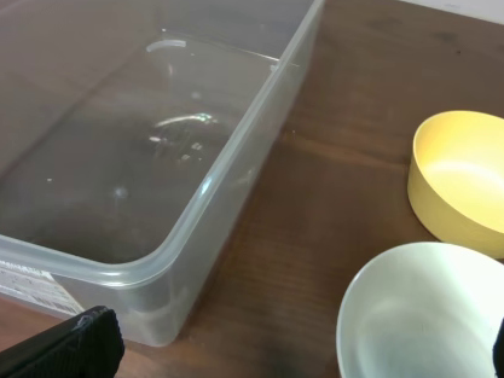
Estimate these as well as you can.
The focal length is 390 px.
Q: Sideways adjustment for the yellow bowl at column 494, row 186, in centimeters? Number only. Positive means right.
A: 15.6
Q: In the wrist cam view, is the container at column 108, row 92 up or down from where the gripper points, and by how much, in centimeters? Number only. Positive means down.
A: -1.8
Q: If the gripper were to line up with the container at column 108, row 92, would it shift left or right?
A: left
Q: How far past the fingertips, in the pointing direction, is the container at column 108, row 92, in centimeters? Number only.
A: 26.5
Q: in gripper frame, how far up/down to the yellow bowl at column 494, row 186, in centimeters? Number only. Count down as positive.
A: 5.0
